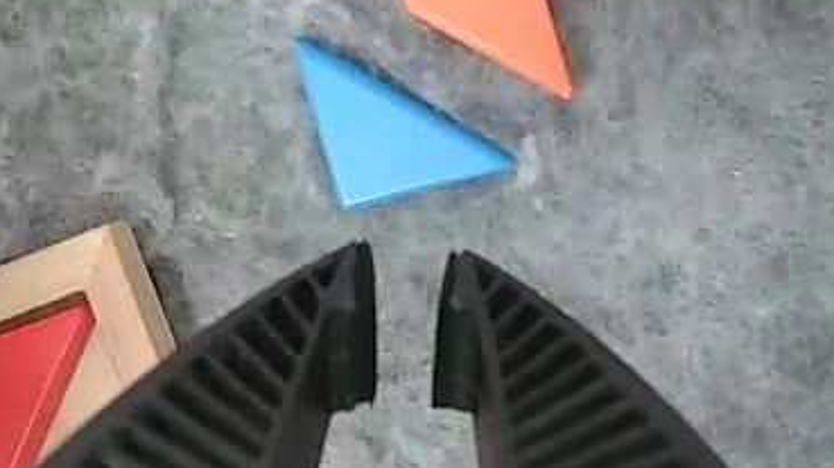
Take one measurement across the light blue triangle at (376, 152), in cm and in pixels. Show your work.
Actual size: about 2.4 cm
Edge pixels: (345, 207), (409, 95)
Size in pixels = sqrt((409 - 345)^2 + (207 - 95)^2) = 129 px
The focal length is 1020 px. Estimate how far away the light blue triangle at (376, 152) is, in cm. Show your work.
Depth = focal length * actual size / size in pixels = 1020 * 2.4 / 129 = 19.0 cm
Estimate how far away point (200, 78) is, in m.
0.203
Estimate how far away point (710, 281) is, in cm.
19.2
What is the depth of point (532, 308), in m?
0.119
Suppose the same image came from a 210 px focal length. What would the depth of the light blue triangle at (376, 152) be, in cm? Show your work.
Depth = focal length * actual size / size in pixels = 210 * 2.4 / 129 = 3.9 cm
